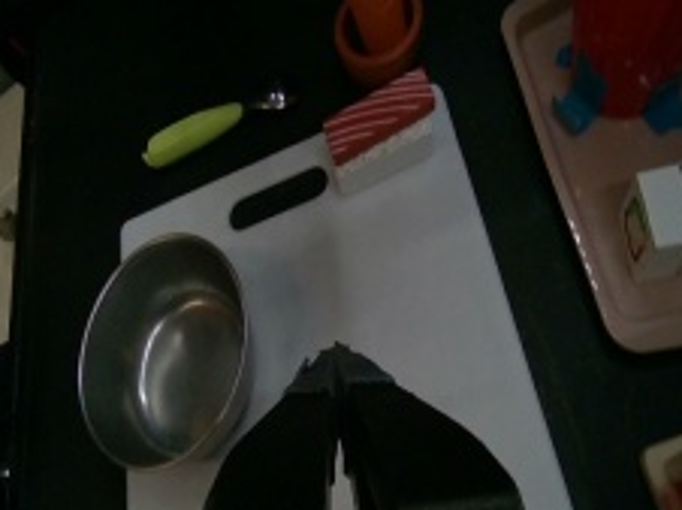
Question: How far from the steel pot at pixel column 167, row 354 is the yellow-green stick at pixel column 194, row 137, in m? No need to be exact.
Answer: 0.14

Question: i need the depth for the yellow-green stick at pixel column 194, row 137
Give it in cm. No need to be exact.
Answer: 39

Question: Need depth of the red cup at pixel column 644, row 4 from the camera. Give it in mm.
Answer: 241

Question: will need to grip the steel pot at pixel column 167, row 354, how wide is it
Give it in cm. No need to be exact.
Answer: 11

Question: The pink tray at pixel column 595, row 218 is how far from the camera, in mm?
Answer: 296

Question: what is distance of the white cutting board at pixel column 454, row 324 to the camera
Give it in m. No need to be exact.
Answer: 0.30

